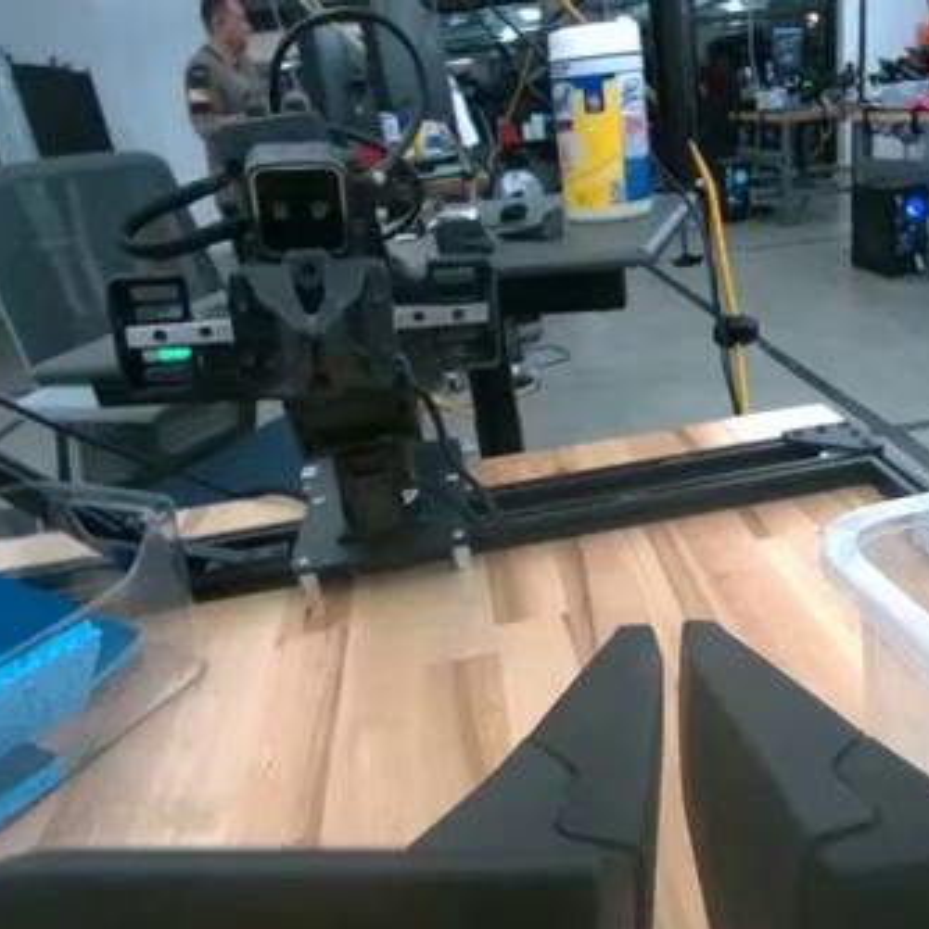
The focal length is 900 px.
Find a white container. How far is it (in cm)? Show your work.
Position in the image: (596, 51)
Opposite edges: (558, 124), (647, 116)
Span in pixels = √((647 - 558)² + (124 - 116)²) = 89 px
Actual span ≈ 10.3 cm
Depth = focal length · actual span / span in pixels = 900 · 10.3 / 89 = 104.2 cm
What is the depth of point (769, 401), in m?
3.321
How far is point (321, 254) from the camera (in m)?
0.436
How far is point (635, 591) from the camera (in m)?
0.578
